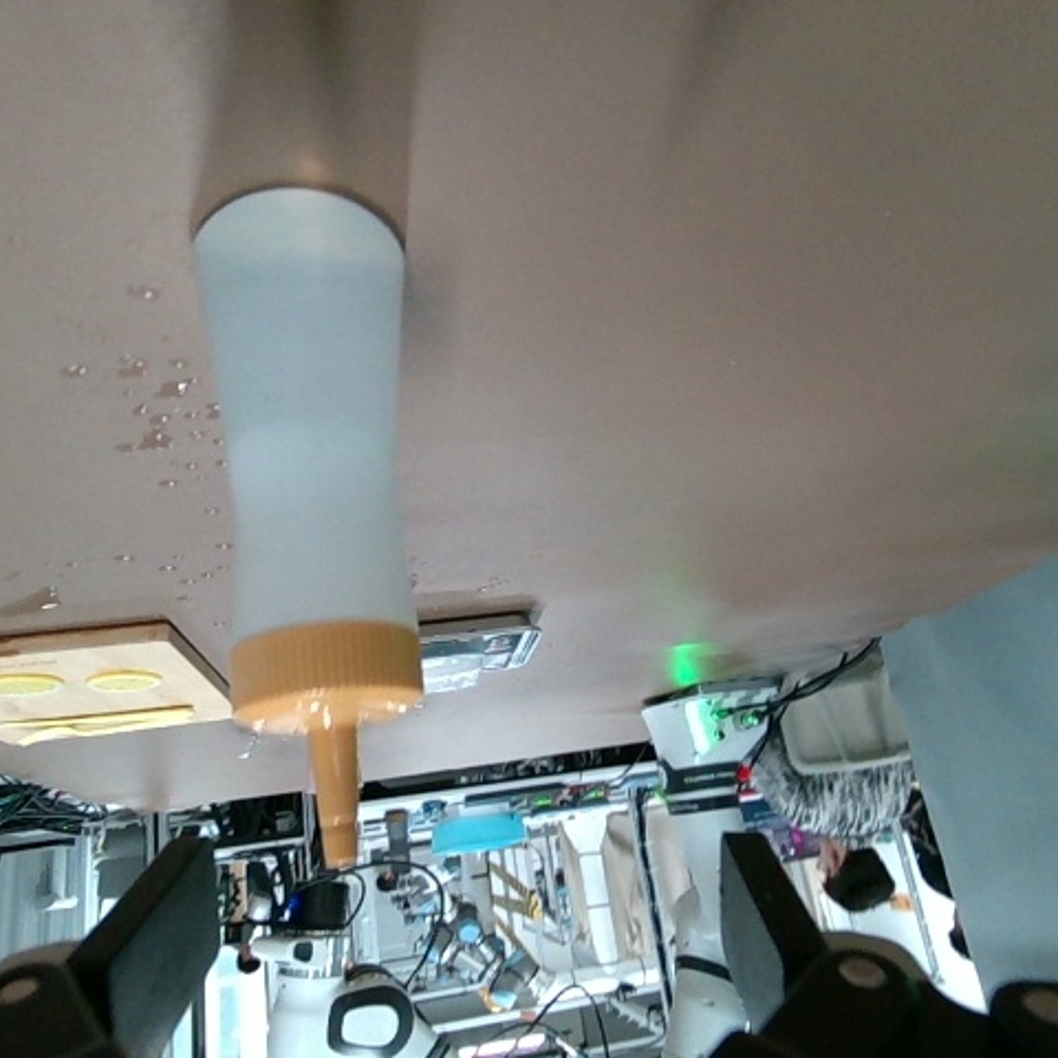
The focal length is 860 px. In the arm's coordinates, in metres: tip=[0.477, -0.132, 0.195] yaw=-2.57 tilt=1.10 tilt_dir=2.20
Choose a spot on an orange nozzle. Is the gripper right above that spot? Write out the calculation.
Orange nozzle: at (336, 794)
Where the gripper would land: (396, 73)
Offset right in the picture ≈ -0.040 m
Offset up in the picture ≈ -0.074 m
Picture right, in the arm's axes = (cos(yaw), sin(yaw)) = (cos(-2.57), sin(-2.57)) = (-0.841, -0.541)
Picture up, in the arm's axes = (-sin(yaw), cos(yaw)) = (0.541, -0.841)
Move = offset right · picture right + offset up · picture up = -0.040 · (-0.841, -0.541) + (-0.074) · (0.541, -0.841) = (-0.006, 0.084) m
Target = tip + move = (0.477, -0.132) + (-0.006, 0.084) = (0.471, -0.048) m
Distance to move = √((-0.006)² + 0.084²) = 0.084 m
Lined up (within 0.02 m)? 0.084 ≥ 0.02, so no
